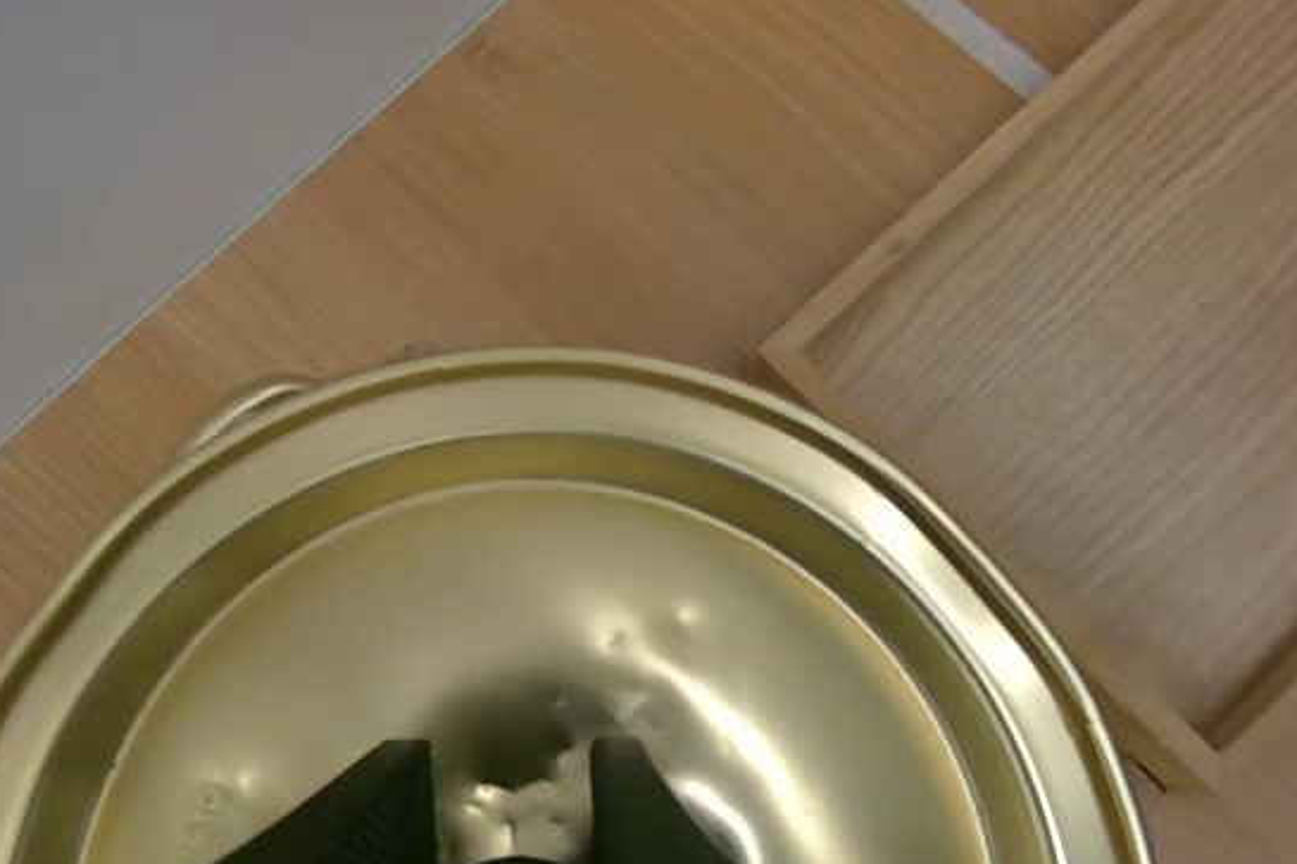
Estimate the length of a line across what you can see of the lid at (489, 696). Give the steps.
Real size ≈ 15.5 cm
Edge pixels: (14, 645), (1116, 765)
Size in pixels = sqrt((1116 - 14)^2 + (765 - 645)^2) = 1109 px
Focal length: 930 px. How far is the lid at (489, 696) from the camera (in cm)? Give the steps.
Distance = focal length * real size / size in pixels = 930 * 15.5 / 1109 = 13.0 cm
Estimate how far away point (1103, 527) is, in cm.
24.9
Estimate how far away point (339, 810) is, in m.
0.10
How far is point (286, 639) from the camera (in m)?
0.14
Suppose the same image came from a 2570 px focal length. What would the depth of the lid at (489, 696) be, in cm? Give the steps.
Distance = focal length * real size / size in pixels = 2570 * 15.5 / 1109 = 35.9 cm
